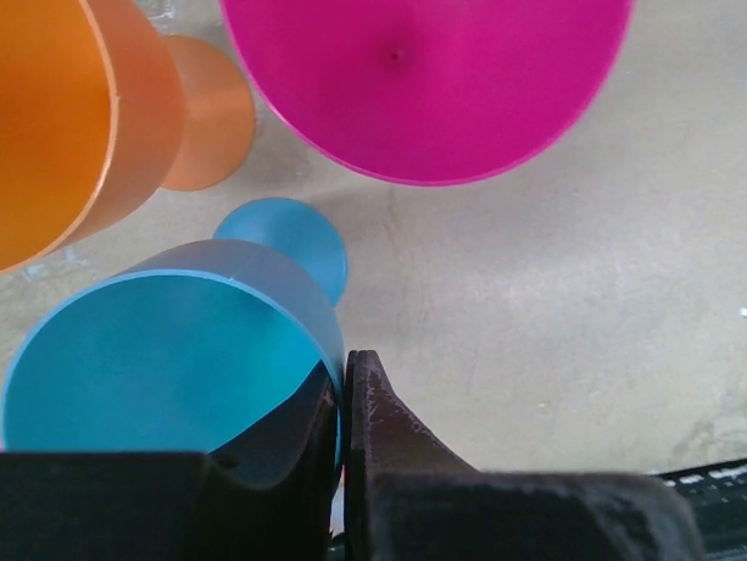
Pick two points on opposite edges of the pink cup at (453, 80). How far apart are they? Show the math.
Actual size ≈ 7.1 cm
Endpoints: (255, 80), (602, 80)
Size in pixels = 602 − 255 = 347 px
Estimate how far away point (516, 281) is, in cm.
29.0
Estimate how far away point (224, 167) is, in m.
0.266
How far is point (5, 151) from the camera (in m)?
0.168
